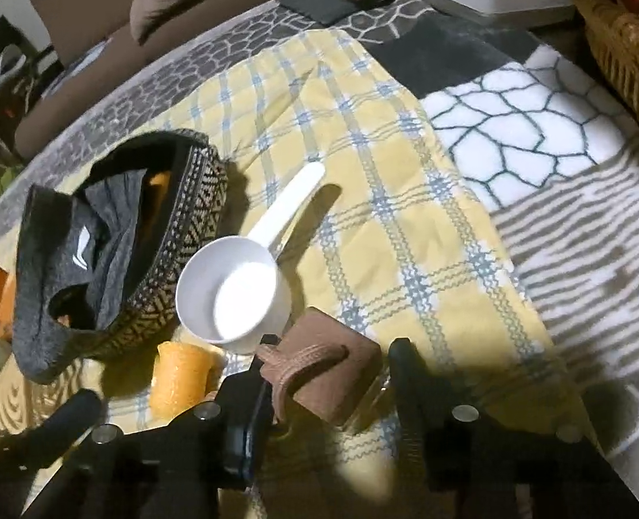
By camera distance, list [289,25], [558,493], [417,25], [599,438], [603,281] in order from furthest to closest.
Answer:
[289,25]
[417,25]
[603,281]
[599,438]
[558,493]

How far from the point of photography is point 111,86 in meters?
0.790

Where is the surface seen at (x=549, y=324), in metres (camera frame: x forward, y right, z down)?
(0.109, 0.084, 0.024)

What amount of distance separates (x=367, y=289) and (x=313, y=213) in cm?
4.9

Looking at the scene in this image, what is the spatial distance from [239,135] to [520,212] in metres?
0.181

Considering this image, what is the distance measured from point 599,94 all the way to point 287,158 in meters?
0.195

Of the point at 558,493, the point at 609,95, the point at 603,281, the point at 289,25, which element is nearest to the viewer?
the point at 558,493

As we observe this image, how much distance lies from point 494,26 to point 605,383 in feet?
0.781

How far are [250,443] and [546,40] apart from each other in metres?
0.296

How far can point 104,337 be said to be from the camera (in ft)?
0.428

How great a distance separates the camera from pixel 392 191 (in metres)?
0.158

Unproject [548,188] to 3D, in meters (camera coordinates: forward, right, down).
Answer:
(0.135, 0.105, -0.032)

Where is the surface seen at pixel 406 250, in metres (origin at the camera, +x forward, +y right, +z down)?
(0.141, 0.035, -0.004)

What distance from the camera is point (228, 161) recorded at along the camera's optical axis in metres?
0.217

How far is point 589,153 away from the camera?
134mm

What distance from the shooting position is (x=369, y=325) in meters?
0.132

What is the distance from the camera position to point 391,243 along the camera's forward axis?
0.475 feet

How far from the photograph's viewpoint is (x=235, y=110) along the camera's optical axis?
247 millimetres

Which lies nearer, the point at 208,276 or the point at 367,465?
the point at 367,465

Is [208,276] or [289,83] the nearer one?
[208,276]

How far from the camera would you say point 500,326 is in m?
0.113

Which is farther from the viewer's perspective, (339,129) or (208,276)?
(339,129)

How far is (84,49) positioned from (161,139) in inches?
60.39
